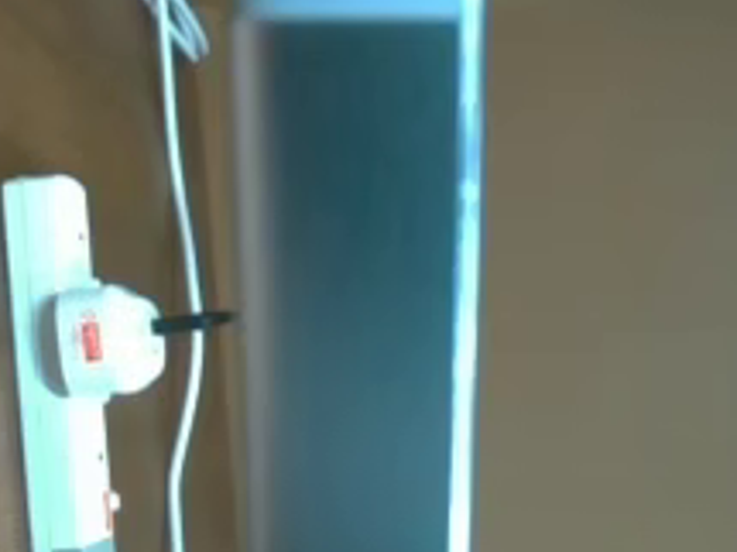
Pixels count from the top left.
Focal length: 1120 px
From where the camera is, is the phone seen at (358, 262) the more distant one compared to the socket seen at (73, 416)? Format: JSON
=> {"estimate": false}
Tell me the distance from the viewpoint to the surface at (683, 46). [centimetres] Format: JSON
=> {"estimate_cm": 89.2}
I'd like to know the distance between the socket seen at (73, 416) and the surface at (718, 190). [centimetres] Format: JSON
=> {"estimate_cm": 57.3}
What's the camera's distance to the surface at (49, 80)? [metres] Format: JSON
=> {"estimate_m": 0.597}
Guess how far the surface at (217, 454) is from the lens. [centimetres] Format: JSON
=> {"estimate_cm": 86.0}
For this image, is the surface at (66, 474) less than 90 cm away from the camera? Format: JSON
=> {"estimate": true}
